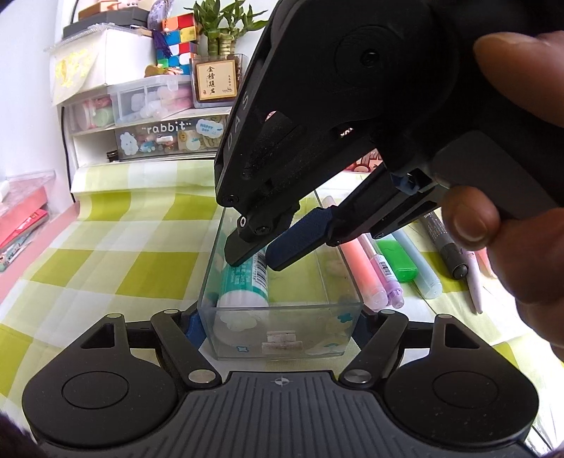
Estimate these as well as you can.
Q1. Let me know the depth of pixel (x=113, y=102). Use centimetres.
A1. 22.5cm.

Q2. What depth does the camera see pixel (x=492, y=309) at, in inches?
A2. 5.9in.

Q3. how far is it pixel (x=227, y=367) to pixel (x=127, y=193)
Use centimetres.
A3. 23.7cm.

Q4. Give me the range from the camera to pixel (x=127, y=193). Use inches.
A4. 10.3in.

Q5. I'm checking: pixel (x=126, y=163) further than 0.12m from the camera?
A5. Yes.

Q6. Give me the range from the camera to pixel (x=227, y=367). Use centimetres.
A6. 11.7cm.

